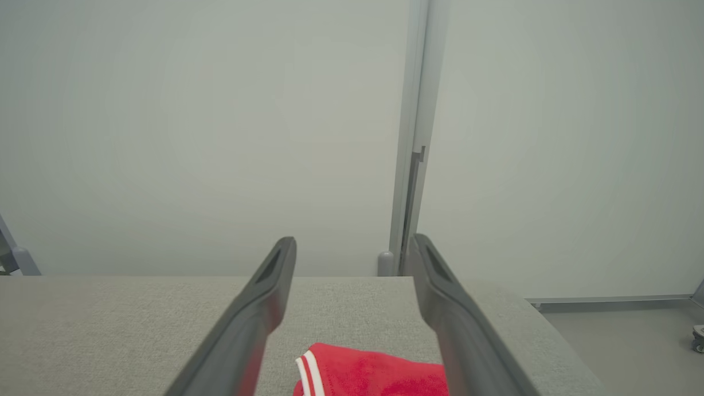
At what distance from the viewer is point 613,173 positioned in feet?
2.06

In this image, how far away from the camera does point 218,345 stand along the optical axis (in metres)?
0.06

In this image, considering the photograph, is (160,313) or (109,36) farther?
(109,36)

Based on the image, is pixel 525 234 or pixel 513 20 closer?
pixel 513 20

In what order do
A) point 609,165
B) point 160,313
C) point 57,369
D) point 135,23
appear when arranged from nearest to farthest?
point 57,369
point 160,313
point 135,23
point 609,165

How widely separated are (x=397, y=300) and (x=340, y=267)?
361 millimetres

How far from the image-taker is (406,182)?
0.63 m

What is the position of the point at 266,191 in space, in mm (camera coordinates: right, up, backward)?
(-188, 14, -621)

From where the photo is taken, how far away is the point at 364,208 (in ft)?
2.13

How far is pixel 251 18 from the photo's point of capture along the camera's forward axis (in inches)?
19.01

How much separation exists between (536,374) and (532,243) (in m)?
0.52

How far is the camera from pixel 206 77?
52.0 centimetres

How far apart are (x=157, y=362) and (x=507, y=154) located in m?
0.67

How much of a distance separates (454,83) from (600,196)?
0.46 m

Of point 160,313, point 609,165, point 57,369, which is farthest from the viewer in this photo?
point 609,165

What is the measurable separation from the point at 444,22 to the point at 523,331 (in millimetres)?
501

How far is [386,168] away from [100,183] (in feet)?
2.06

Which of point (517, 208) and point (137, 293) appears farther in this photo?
point (517, 208)

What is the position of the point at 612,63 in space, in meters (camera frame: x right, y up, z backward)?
(0.505, 0.261, -0.527)

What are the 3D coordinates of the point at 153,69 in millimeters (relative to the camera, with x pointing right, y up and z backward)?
(-369, 239, -507)

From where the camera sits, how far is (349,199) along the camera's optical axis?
637mm

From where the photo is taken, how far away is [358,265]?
71.3cm

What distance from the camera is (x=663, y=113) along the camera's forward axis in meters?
0.57
